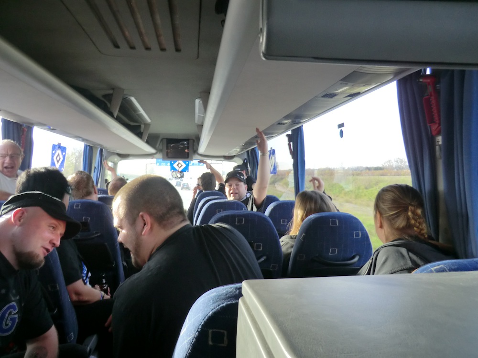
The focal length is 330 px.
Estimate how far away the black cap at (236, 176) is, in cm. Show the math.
Opposite edges: (224, 180), (246, 181)
Actual size: about 18.0 cm
Apparent size = sqrt((246 - 224)^2 + (181 - 180)^2) = 22 px
Depth = focal length * actual size / apparent size = 330 * 18.0 / 22 = 270.0 cm
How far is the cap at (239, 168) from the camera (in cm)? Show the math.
Opposite edges: (233, 168), (247, 169)
Actual size: about 18.4 cm
Apparent size = sqrt((247 - 233)^2 + (169 - 168)^2) = 14 px
Depth = focal length * actual size / apparent size = 330 * 18.4 / 14 = 433.7 cm
